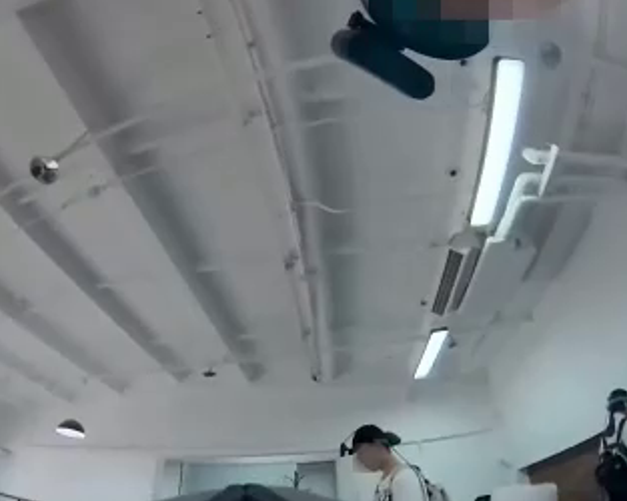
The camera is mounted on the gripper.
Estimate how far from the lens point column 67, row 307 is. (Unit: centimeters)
331.8 cm
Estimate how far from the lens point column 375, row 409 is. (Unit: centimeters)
465.5 cm
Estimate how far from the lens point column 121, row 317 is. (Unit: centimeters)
354.6 cm
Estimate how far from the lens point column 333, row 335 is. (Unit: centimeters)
416.5 cm
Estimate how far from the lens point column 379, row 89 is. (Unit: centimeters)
218.4 cm
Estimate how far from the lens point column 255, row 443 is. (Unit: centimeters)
436.1 cm
